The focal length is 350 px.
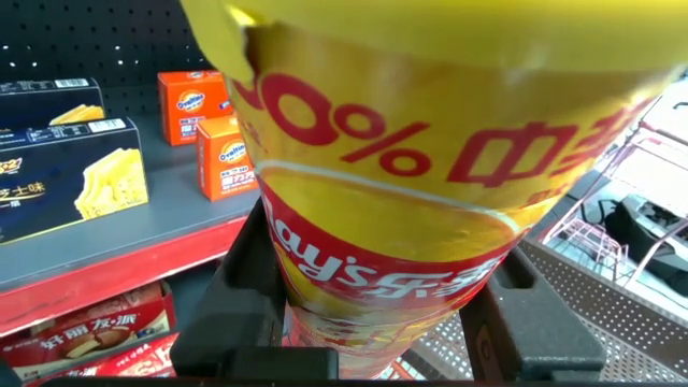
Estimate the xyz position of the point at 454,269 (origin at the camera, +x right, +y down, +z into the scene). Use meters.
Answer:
(0.021, 0.014, 0.066)

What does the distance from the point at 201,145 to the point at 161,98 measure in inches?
5.36

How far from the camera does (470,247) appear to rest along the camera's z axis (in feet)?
0.199

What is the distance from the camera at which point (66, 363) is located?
1.976 feet

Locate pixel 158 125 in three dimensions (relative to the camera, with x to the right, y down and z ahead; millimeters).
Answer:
(-285, -104, 546)

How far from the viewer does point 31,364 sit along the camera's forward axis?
0.579m

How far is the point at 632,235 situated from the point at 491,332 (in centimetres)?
226.7

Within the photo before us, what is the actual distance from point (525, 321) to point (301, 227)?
5.2cm

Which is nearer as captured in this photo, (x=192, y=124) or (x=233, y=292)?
(x=233, y=292)

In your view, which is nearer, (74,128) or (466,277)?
(466,277)

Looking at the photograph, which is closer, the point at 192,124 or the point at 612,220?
the point at 192,124

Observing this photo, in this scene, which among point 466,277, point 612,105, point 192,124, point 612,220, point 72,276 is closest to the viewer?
point 612,105

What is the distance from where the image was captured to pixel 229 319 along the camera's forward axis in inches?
2.93

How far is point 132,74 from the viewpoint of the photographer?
529 millimetres

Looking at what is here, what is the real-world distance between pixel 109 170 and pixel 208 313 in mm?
370

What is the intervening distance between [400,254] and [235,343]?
0.037m

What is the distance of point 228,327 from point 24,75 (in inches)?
22.54

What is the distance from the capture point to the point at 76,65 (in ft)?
1.581

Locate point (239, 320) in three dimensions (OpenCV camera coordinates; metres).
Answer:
(-0.022, 0.027, 0.074)

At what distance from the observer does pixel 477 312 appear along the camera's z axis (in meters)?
0.088

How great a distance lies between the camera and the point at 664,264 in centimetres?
181.9

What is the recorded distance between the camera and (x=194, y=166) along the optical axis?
19.36 inches

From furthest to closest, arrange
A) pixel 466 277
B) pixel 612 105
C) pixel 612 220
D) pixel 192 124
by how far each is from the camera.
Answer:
pixel 612 220 → pixel 192 124 → pixel 466 277 → pixel 612 105
